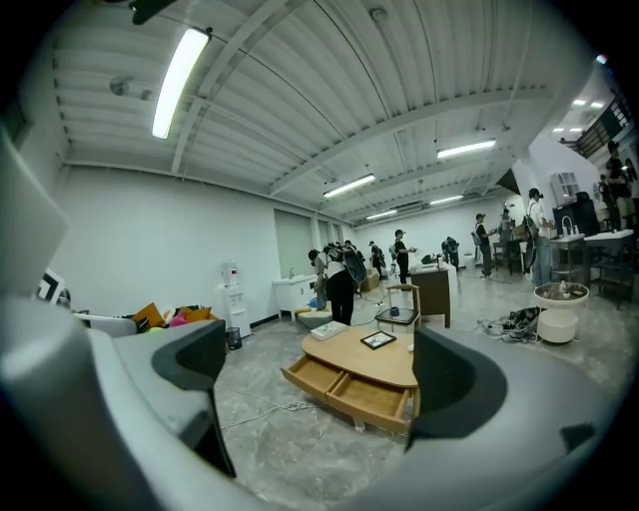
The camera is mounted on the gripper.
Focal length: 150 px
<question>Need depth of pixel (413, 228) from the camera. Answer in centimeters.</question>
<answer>About 508.6cm.</answer>
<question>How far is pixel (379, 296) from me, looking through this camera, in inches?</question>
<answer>About 143.4in.</answer>
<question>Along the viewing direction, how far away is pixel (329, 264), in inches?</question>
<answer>About 84.9in.</answer>
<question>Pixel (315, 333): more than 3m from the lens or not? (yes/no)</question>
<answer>No.</answer>
